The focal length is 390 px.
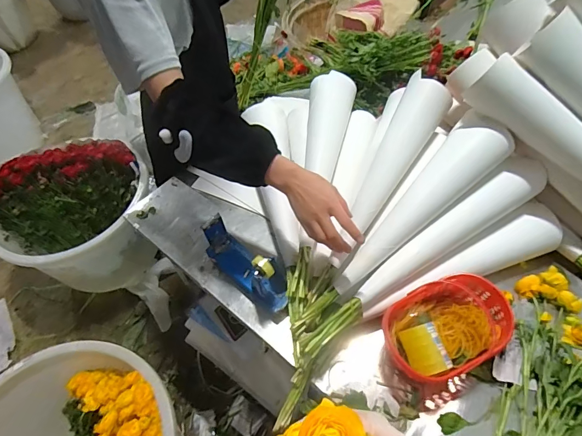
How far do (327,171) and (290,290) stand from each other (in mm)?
268

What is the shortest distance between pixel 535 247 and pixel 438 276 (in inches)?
8.34

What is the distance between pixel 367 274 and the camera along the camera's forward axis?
65.8 cm

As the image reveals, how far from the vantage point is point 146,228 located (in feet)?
2.90

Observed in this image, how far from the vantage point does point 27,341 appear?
1.57 m

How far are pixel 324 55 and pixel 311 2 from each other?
0.95 meters

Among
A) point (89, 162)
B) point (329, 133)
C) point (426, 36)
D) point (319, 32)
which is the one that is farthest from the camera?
point (319, 32)

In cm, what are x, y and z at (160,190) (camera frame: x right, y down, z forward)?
(-31.6, -6.7, 94.6)

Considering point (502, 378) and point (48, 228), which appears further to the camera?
point (48, 228)

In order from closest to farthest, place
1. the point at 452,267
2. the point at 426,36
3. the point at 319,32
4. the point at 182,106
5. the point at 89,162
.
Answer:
the point at 182,106
the point at 452,267
the point at 426,36
the point at 89,162
the point at 319,32

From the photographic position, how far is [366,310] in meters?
0.65

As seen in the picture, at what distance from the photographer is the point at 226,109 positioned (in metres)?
0.60

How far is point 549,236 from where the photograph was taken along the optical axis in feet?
2.37

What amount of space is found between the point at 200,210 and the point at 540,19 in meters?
0.74

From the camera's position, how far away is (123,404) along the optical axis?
953 mm

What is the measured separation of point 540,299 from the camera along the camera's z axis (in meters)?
0.71

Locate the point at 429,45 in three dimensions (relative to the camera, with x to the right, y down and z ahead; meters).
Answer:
(0.338, -0.419, 0.948)

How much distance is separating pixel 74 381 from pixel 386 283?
958 millimetres

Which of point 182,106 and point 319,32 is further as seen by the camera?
point 319,32

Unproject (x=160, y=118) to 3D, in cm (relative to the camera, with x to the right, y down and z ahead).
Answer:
(-20.5, -15.7, 61.4)

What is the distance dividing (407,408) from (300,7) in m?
1.86

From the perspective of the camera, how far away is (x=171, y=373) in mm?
1448

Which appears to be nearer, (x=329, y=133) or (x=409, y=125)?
(x=409, y=125)
